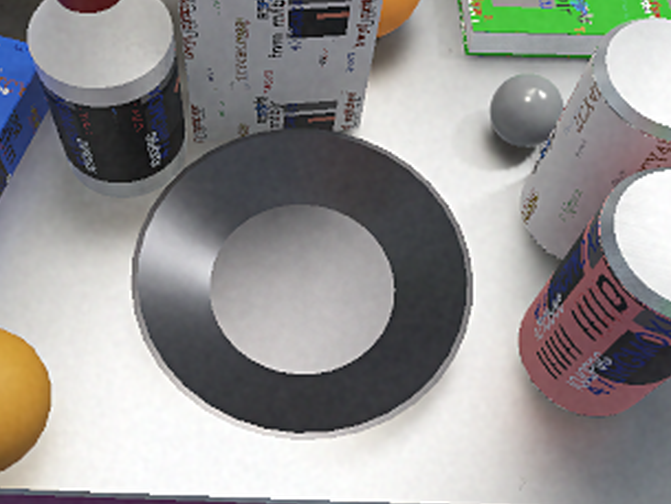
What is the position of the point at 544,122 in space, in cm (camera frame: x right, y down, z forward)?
(11.0, -6.9, 44.5)

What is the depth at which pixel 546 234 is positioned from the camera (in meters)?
0.432

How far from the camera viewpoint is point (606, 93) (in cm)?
34.5

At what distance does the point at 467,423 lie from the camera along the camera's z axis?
1.318 feet

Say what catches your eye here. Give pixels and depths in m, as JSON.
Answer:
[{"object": "plate", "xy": [302, 285], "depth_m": 0.422}, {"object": "can", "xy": [632, 122], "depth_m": 0.340}]

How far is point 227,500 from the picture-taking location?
1.243 ft

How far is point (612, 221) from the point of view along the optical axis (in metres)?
0.315

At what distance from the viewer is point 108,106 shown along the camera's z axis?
37.0cm

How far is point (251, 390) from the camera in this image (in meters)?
0.388

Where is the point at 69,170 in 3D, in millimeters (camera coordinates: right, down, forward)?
(-140, -43, 445)

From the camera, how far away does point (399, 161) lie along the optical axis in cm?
43.7
